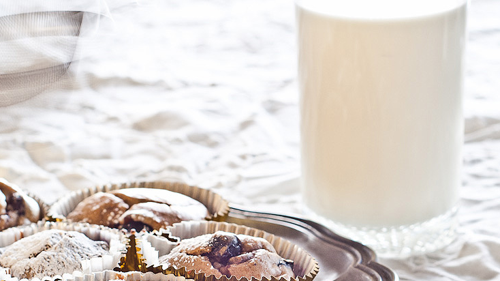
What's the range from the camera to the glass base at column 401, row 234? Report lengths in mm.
518 millimeters
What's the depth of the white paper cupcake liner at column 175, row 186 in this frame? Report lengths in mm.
529 millimeters
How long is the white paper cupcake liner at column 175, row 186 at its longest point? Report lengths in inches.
3.2 inches
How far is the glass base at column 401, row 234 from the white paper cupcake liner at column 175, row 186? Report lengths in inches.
4.2 inches
